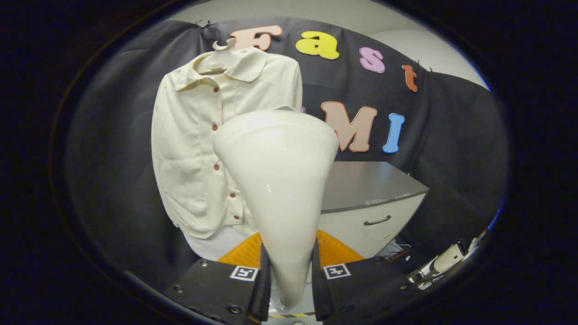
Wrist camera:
Is it the case that the hanging shirt at 207,143 lies farther from the camera than the spot at pixel 265,213? Answer yes or no.
Yes.
So how far away from us is the garment steamer at 276,179 in this picture in inches?
The depth of the garment steamer at 276,179 is 3.8 inches.
how about the spot at pixel 240,64, is it farther than 3 inches from the camera
Answer yes or no.
Yes.
Can you estimate how far the hanging shirt at 207,143 is from the garment steamer at 276,179 in inches?
Measured point to point, the garment steamer at 276,179 and the hanging shirt at 207,143 are 8.5 inches apart.
Between the spot at pixel 287,66 and the spot at pixel 411,111, which is nearer the lens?
Between the spot at pixel 411,111 and the spot at pixel 287,66, the lens is nearest to the spot at pixel 287,66.
the camera and the spot at pixel 400,152 less than 19 inches apart? Answer yes or no.
No.
